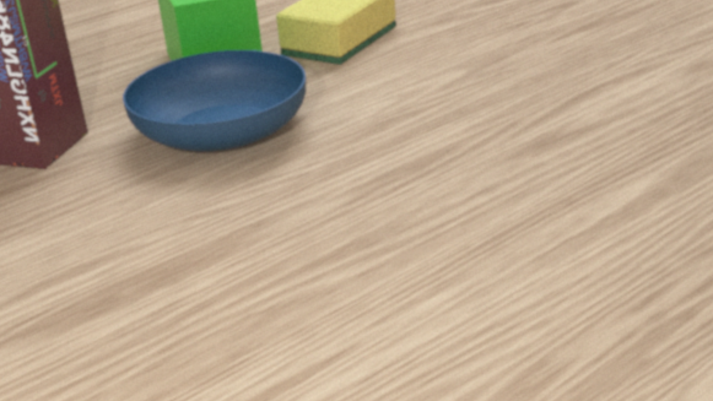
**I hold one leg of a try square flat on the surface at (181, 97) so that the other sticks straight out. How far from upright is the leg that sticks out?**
Approximately 37 degrees.

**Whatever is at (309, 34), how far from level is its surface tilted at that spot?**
Approximately 90 degrees.

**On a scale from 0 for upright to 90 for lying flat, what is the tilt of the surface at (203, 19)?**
Approximately 0 degrees.

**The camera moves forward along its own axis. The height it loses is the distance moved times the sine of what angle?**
Approximately 30 degrees.

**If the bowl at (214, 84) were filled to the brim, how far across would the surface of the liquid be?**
Approximately 12.4 centimetres.

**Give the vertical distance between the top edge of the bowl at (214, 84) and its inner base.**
Approximately 3.2 centimetres.

